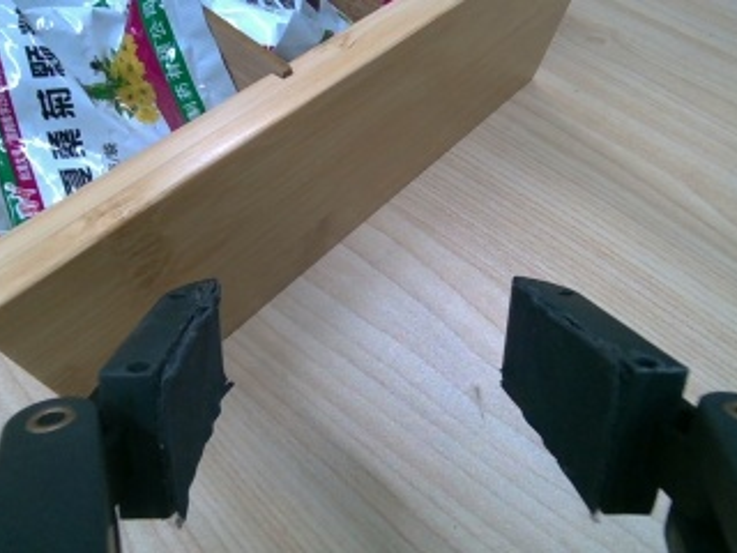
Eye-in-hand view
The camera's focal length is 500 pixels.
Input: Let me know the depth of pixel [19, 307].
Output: That's 80 mm.
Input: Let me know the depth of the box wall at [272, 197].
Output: That's 123 mm.
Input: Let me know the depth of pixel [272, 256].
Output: That's 145 mm.
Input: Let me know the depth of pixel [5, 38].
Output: That's 101 mm.
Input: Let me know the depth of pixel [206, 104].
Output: That's 128 mm.
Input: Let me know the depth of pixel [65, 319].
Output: That's 91 mm.
